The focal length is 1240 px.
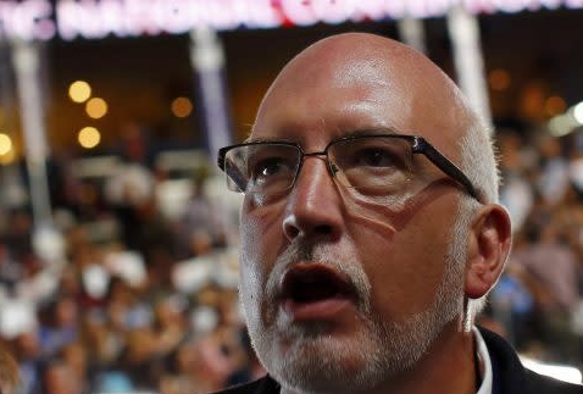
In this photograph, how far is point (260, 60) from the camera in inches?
813

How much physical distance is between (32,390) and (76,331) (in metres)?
1.00

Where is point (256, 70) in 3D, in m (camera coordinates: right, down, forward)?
(-0.58, -2.11, 20.66)

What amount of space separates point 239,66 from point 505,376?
18.7 metres

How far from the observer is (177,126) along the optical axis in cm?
2066

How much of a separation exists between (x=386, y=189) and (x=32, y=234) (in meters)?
11.0

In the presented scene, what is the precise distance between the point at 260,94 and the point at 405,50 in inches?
724

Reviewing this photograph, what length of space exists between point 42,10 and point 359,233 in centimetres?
1537

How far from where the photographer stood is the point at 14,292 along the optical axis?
1099cm

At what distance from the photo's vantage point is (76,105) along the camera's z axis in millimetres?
20656

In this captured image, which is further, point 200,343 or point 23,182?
point 23,182

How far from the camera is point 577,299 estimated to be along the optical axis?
1057 centimetres

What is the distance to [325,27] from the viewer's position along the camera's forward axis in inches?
712

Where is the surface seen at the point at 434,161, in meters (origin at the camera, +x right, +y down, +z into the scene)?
(0.24, -0.06, 2.05)

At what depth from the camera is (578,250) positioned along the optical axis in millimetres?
11172

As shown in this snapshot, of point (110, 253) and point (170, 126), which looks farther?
point (170, 126)

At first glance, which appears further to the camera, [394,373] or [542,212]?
[542,212]

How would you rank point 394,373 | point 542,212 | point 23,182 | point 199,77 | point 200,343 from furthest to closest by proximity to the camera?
point 199,77, point 23,182, point 542,212, point 200,343, point 394,373

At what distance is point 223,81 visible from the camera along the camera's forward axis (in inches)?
781

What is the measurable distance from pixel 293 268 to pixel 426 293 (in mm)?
236

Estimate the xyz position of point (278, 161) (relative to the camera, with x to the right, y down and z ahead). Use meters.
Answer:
(-0.02, -0.06, 2.08)

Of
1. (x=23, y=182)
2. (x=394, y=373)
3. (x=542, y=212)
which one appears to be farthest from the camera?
(x=23, y=182)

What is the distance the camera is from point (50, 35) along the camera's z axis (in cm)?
1669
